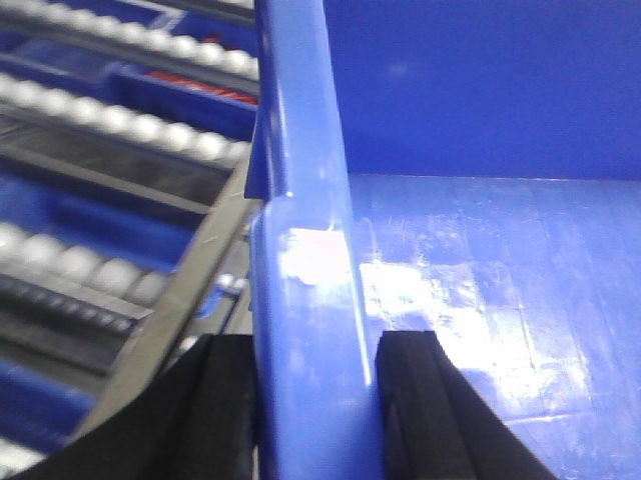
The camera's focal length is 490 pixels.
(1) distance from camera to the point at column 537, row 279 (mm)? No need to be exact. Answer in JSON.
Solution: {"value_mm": 319}
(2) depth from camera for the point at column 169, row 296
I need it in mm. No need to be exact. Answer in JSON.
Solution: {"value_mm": 371}
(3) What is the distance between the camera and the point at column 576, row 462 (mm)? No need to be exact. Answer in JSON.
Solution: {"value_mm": 273}
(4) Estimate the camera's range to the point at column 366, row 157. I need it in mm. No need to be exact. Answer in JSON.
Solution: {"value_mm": 317}
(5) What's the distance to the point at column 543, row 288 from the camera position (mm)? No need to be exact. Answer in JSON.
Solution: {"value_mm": 317}
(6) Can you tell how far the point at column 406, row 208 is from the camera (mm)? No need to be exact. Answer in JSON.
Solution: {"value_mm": 328}
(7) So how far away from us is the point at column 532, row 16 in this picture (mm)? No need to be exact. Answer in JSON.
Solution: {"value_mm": 245}
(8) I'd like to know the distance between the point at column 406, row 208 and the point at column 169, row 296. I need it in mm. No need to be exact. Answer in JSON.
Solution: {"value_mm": 184}
